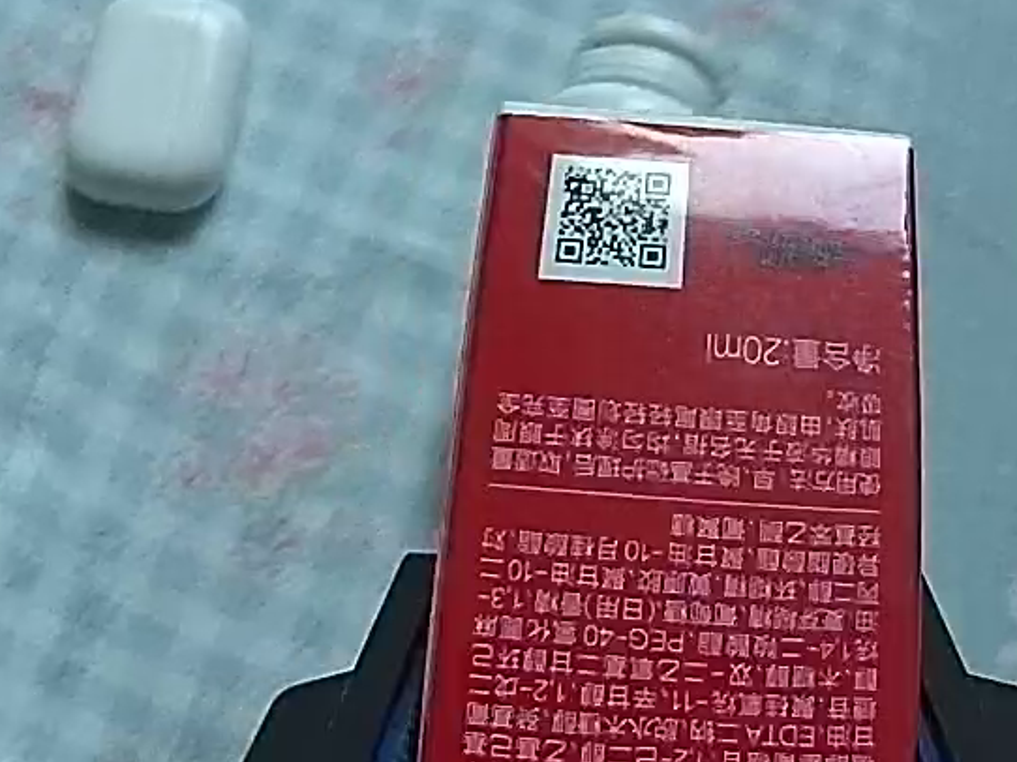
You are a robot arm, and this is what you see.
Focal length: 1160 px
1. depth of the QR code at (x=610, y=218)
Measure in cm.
9.5 centimeters.
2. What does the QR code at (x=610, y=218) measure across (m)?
0.012 meters.
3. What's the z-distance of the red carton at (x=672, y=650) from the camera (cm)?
8.7 centimeters.
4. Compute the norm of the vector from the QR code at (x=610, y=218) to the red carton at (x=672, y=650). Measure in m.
0.035 meters.
